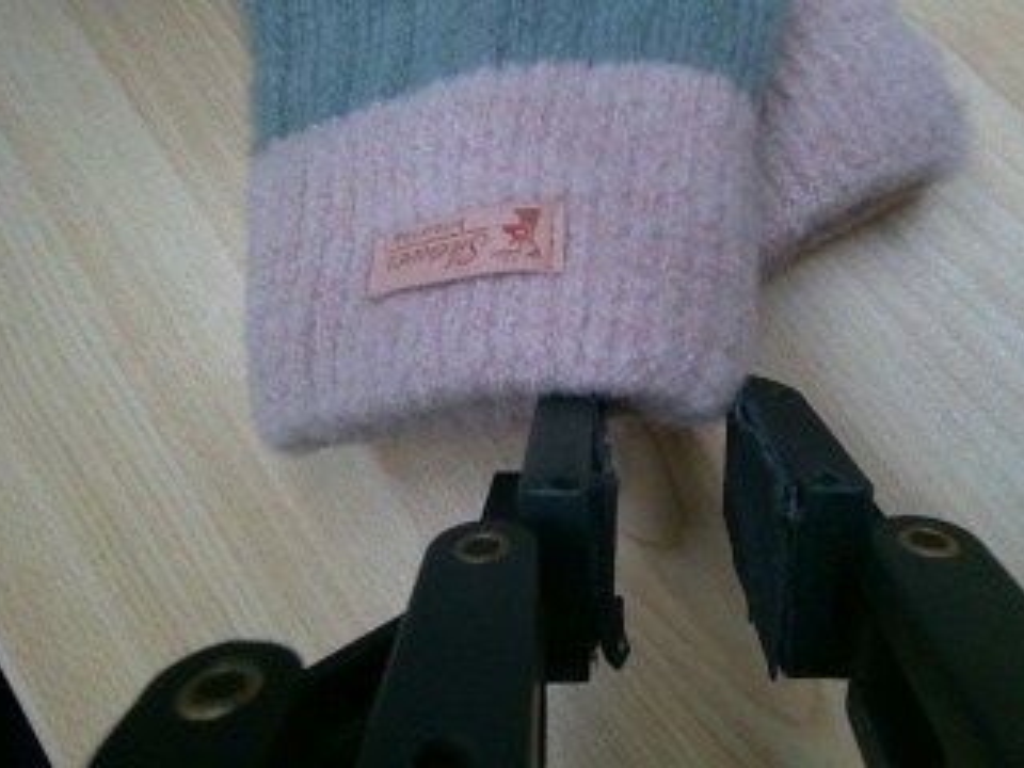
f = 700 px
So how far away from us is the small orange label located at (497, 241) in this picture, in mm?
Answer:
106 millimeters
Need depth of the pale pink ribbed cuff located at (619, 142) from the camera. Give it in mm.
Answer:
109 millimeters
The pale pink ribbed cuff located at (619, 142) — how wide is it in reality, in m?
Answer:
0.083 meters
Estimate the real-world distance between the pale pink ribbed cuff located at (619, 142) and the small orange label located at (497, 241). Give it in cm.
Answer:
2.5 centimeters
